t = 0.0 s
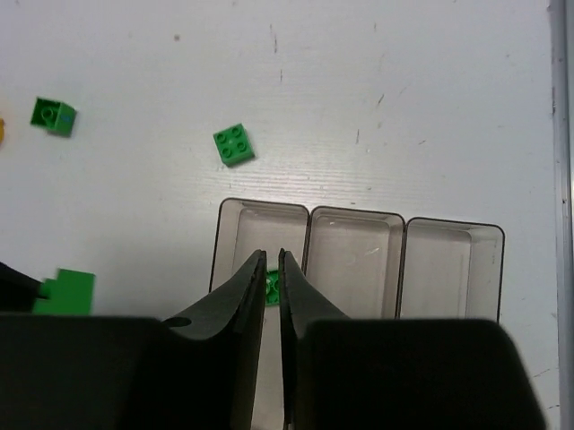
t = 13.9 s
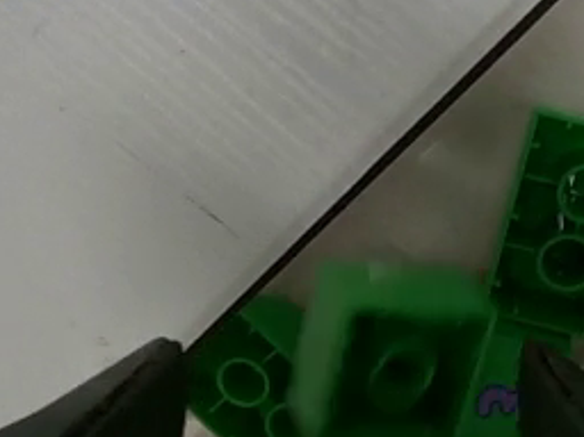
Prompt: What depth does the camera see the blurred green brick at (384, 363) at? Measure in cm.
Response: Roughly 19.9 centimetres.

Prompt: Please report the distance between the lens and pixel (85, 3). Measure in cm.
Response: That's 22.1 centimetres.

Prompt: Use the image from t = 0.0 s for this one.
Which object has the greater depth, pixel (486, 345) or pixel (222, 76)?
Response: Pixel (222, 76) is deeper.

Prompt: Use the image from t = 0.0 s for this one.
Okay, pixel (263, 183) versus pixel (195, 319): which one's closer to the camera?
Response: That would be pixel (195, 319).

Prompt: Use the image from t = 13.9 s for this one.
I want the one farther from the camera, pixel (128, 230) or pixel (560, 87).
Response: Pixel (128, 230) is the more distant one.

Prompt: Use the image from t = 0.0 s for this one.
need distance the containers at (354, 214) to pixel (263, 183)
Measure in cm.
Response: 9.8 centimetres or so.

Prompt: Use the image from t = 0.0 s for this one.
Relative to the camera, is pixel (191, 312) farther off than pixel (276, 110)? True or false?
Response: False

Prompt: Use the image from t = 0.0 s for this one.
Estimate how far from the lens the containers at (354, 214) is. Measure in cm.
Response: Maybe 34.9 centimetres.

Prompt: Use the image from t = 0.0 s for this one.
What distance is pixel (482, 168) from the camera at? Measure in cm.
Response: Roughly 34.0 centimetres from the viewpoint.

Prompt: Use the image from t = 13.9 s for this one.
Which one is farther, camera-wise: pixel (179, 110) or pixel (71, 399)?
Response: Pixel (179, 110), by depth.

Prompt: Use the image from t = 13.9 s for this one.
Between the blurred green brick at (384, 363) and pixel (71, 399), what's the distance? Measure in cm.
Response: roughly 9.6 centimetres

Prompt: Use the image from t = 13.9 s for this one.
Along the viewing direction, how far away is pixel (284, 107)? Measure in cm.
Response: Looks like 21.7 centimetres.

